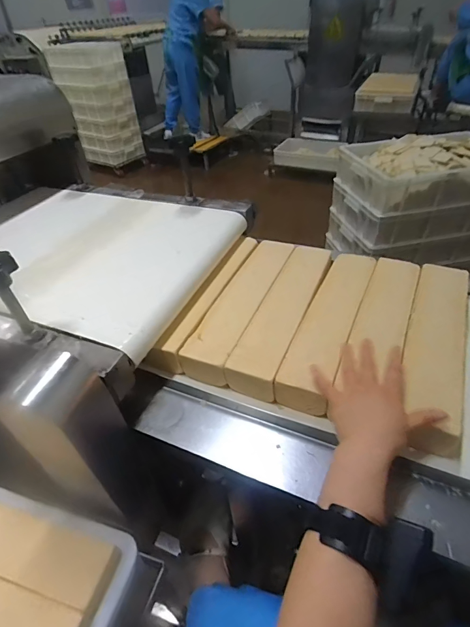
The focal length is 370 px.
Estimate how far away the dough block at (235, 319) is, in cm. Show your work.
Endpoints: (266, 240), (197, 380)
Actual span: about 28.9 cm
Span in the image = sqrt((266 - 197)^2 + (380 - 240)^2) = 156 px
Distance from the camera = focal length * actual span / span in the image = 370 * 28.9 / 156 = 68.5 cm
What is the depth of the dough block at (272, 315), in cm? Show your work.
Endpoints: (305, 246), (245, 395)
Actual span: about 28.6 cm
Span in the image = sqrt((305 - 245)^2 + (395 - 246)^2) = 161 px
Distance from the camera = focal length * actual span / span in the image = 370 * 28.6 / 161 = 65.7 cm
